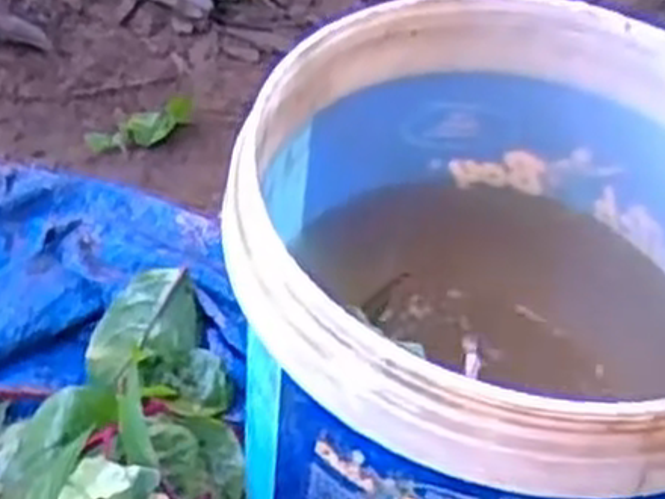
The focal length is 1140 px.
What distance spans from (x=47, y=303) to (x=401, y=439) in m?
0.425

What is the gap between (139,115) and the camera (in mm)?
1028

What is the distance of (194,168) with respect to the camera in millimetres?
963

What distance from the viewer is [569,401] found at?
1.543ft

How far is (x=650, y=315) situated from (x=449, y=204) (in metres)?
0.145

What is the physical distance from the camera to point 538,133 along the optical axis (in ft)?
2.388

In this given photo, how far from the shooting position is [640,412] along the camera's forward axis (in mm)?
476

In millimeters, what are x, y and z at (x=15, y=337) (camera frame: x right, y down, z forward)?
(-234, 65, 825)

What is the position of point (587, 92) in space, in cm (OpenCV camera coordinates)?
(15.3, -9.5, 69.8)

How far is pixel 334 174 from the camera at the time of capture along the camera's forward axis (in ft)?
2.379

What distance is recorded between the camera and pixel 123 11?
1.130 meters

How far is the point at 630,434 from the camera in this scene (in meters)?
0.482

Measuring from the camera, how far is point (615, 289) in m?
0.744

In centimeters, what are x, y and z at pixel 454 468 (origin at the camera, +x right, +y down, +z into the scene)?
(5.1, 9.3, 49.5)
